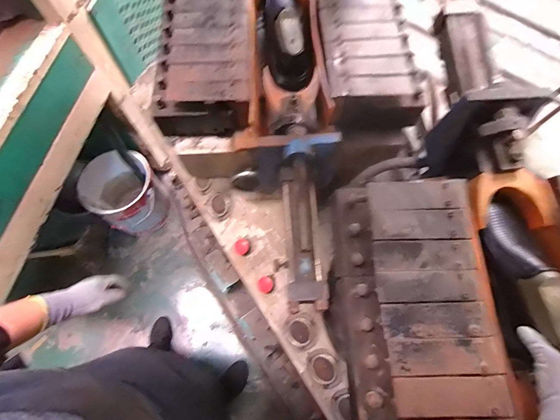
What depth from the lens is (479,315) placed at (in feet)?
1.530

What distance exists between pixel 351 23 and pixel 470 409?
736mm

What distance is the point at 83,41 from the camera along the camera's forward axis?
931 millimetres

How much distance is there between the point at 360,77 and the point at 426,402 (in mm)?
577

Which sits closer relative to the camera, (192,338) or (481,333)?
(481,333)

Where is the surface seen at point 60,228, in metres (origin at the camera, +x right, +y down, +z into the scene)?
(-1.081, 0.092, 1.542)

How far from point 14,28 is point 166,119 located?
0.605m

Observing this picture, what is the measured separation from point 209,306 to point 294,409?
0.582 metres

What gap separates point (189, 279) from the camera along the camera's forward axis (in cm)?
154.8

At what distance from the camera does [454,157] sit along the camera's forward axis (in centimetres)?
59.3

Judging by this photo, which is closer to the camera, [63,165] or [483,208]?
[483,208]

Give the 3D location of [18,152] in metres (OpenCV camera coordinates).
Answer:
(-0.669, -0.146, 0.802)

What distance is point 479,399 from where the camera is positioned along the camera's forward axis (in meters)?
0.425

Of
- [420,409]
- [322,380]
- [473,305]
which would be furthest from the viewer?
[322,380]

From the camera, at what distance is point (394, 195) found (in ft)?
1.681

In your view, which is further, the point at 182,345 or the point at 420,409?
the point at 182,345

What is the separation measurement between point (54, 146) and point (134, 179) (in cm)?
81.3

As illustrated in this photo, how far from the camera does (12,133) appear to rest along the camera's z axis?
0.777 metres

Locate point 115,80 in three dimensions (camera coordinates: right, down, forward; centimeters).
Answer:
(-58.2, -45.9, 110.9)

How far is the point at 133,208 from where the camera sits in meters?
1.374

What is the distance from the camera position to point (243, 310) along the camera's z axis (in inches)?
58.12

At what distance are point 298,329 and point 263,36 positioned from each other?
29.70 inches

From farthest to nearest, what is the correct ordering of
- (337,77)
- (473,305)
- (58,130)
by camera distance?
(58,130)
(337,77)
(473,305)
